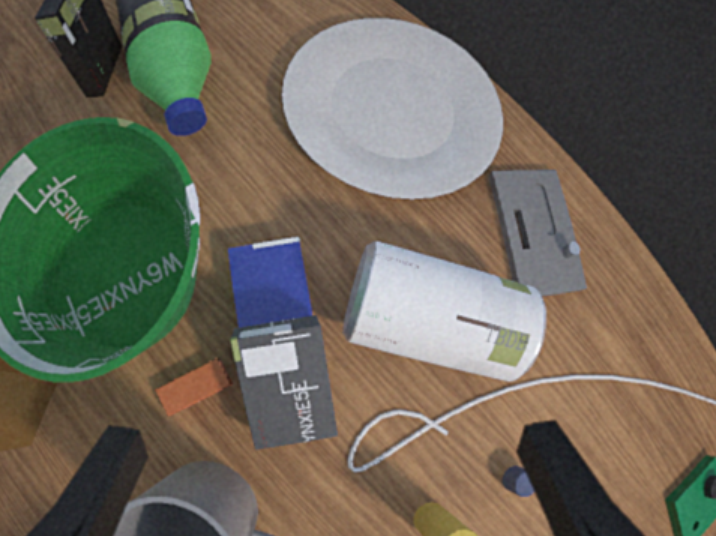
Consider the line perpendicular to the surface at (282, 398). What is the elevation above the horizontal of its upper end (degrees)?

around 69°

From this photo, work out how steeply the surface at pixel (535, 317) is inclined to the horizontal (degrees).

around 9°

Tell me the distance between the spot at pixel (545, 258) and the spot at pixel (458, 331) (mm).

around 129 mm

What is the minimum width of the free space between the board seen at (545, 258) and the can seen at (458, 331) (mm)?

around 12 mm

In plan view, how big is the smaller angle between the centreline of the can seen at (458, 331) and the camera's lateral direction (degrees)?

around 14°

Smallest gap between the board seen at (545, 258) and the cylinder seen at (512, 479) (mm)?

around 127 mm

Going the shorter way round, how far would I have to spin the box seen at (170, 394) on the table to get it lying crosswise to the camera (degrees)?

around 30°

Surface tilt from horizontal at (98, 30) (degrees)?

around 90°

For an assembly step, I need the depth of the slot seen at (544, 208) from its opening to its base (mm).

around 3 mm

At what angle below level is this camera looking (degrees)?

around 74°

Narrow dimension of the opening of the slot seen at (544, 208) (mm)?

around 12 mm

